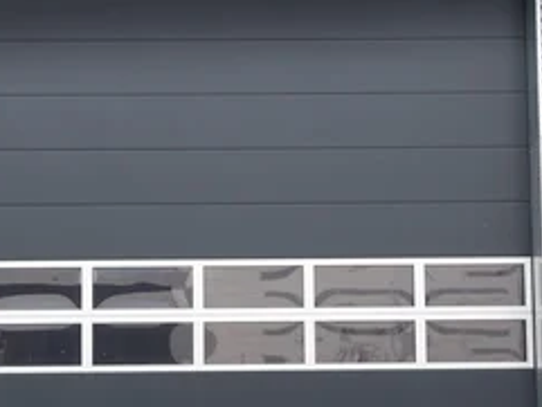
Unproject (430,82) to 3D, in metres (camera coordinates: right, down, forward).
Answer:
(1.34, -1.01, 10.84)

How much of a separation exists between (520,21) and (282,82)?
2076 mm

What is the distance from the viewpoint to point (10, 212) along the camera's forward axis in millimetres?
10470

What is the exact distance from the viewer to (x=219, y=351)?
409 inches

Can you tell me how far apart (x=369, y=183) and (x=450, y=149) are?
0.74 m

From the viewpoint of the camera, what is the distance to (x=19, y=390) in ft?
33.6

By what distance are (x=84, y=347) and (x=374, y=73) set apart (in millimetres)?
3322

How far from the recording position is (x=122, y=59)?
10738mm

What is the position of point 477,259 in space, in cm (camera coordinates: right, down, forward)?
(170, 46, 1059)

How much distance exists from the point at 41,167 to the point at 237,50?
191cm

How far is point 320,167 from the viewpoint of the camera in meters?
10.7

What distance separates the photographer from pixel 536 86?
10.6m

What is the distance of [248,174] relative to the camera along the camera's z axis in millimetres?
10663

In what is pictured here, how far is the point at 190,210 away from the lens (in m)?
10.6

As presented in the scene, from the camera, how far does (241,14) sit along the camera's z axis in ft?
35.6

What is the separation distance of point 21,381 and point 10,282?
2.66ft

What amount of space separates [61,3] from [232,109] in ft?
5.52

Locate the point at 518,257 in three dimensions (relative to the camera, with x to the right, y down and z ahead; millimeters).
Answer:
(2037, 447, 10613)
